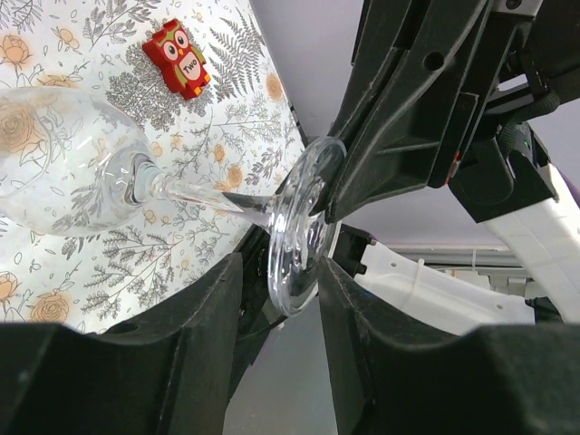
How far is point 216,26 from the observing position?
1.448 feet

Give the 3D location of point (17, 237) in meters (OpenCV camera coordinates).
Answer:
(-0.193, 0.012, 0.256)

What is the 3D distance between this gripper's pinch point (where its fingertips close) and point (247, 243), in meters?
0.335

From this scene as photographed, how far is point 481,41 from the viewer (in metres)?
0.165

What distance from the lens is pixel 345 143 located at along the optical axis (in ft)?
0.490

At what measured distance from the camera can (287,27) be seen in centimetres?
55.4

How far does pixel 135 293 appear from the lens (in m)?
0.337

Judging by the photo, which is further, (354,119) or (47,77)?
(47,77)

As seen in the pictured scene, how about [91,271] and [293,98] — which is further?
[293,98]

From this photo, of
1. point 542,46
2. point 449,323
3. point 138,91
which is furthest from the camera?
point 449,323

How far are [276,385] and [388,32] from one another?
19.83 inches

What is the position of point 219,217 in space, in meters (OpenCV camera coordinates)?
(-0.078, -0.005, 0.438)

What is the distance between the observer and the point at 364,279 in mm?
398

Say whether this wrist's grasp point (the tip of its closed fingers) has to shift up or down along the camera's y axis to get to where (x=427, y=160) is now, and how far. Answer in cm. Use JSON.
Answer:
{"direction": "up", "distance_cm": 4.9}

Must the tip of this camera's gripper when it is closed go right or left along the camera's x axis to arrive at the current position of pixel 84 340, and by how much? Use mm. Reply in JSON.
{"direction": "left", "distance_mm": 19}

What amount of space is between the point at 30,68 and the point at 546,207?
1.319 feet

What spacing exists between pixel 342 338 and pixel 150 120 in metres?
0.337

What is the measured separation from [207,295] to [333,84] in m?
0.566

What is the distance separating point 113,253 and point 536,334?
0.336m

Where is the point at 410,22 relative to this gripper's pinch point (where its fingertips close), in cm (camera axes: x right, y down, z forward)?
(5.9, -10.7, 0.8)

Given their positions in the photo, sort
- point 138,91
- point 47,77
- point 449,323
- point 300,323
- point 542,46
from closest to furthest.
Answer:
1. point 542,46
2. point 47,77
3. point 138,91
4. point 449,323
5. point 300,323

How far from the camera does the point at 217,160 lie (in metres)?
0.438

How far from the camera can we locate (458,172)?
25.8cm

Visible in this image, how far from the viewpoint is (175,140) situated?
1.254 ft

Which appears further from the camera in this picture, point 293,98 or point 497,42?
point 293,98

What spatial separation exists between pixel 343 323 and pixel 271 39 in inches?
23.00

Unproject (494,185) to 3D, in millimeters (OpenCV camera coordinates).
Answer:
(151, -25, 252)
